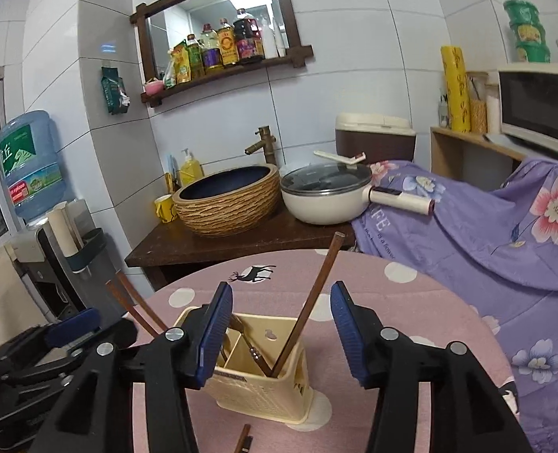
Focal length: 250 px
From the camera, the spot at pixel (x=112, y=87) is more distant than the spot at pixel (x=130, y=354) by 58.3 centimetres.
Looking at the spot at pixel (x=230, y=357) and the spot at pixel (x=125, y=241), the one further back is the spot at pixel (x=125, y=241).
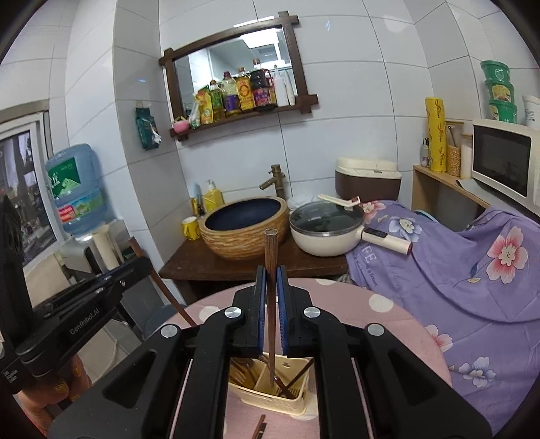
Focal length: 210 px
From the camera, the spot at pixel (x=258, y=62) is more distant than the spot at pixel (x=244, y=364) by 44.4 centimetres.
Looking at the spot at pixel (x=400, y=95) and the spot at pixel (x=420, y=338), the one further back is the spot at pixel (x=400, y=95).
